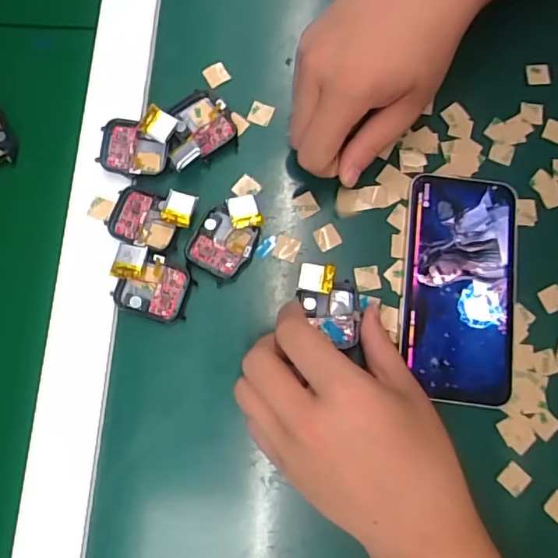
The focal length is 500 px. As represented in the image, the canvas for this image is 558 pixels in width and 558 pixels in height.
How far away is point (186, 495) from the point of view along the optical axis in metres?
0.862

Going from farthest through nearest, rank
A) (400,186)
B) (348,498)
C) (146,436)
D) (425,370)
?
(146,436), (400,186), (425,370), (348,498)

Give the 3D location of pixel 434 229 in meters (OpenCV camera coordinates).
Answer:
(0.102, -0.032, 0.328)

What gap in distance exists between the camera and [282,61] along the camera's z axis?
361 millimetres

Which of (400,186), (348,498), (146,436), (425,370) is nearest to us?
(348,498)

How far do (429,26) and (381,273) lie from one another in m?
0.146

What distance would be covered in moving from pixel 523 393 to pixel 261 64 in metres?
0.285

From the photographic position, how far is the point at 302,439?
247mm

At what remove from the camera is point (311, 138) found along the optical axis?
0.955ft

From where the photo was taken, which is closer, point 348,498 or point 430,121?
point 348,498

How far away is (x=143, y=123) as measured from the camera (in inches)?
12.83

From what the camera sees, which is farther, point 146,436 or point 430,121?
point 146,436

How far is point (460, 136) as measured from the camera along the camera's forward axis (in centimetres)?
34.9

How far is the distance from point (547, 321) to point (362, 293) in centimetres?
12.2

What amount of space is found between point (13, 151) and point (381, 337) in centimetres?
27.3

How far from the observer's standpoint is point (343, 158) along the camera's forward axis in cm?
30.2

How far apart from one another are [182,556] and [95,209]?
0.658 metres

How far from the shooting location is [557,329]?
1.068 feet

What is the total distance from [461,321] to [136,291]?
8.08 inches

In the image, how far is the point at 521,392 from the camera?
314 mm

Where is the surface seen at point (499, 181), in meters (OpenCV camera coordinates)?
(0.149, -0.066, 0.339)

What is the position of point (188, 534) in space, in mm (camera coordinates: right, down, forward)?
(-147, 414, 812)

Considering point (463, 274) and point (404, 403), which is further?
point (463, 274)
